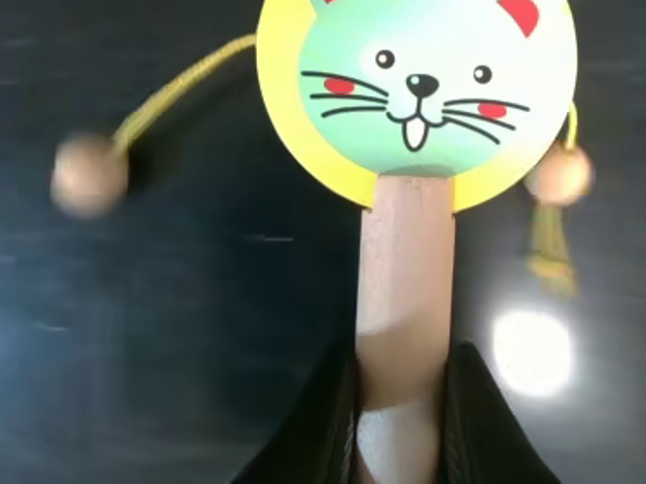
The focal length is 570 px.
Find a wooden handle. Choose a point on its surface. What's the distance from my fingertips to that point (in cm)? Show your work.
Where the fingertips would meet: at (401, 352), depth ≈ 9.9 cm
Wooden handle: at (405, 283), depth ≈ 8.8 cm
Ahead = object depth - fingertip depth = 8.8 - 9.9 = -1.1 cm
Right of the fingertips ≈ 0.1 cm
Down from the fingertips ≈ -1.4 cm
Distance = sqrt(ahead^2 + right^2 + down^2) = sqrt((-1.1)^2 + 0.1^2 + (-1.4)^2) = 1.8 cm
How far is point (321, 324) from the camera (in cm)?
11.0
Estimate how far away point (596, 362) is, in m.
0.116
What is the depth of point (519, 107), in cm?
9.1
